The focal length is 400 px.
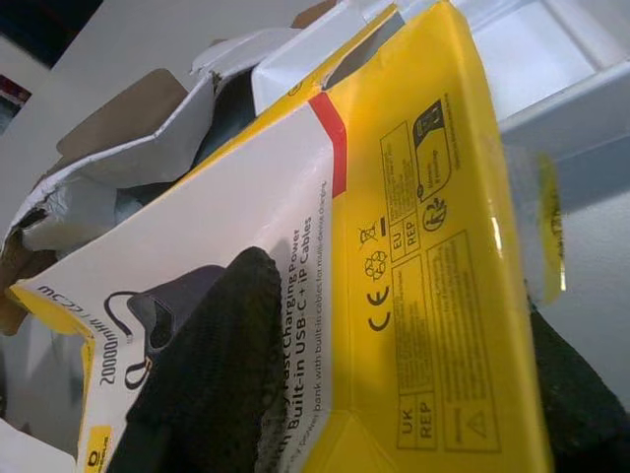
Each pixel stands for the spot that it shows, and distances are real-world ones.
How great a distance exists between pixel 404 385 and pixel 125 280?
11.0 cm

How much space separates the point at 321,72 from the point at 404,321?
7.6 cm

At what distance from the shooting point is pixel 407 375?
0.068 meters

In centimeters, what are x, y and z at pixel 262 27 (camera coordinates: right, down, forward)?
(-4.0, -15.0, 28.6)

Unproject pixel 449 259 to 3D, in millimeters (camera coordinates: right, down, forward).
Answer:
(21, 4, 64)

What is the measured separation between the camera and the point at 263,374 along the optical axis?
80 mm

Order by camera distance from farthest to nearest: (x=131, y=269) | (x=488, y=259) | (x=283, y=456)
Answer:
(x=131, y=269) → (x=283, y=456) → (x=488, y=259)

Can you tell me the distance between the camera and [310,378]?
8.7cm

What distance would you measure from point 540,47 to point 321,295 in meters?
0.134

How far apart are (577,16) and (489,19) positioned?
1.30 inches

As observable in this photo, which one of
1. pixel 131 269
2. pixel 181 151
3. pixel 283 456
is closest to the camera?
pixel 283 456

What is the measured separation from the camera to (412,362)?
67mm

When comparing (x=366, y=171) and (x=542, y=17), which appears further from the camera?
(x=542, y=17)

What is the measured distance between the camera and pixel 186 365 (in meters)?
0.066

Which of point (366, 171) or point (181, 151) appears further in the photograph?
point (181, 151)

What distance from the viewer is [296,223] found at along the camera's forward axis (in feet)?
0.351

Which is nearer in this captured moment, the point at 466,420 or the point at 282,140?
the point at 466,420

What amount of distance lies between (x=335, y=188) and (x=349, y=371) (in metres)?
0.043

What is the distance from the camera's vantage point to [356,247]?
8.7 cm

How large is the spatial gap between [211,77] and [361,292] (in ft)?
0.538

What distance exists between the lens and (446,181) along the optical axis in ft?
0.220

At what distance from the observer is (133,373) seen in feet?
0.475

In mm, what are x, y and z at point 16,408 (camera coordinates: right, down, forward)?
(-195, 111, 258)
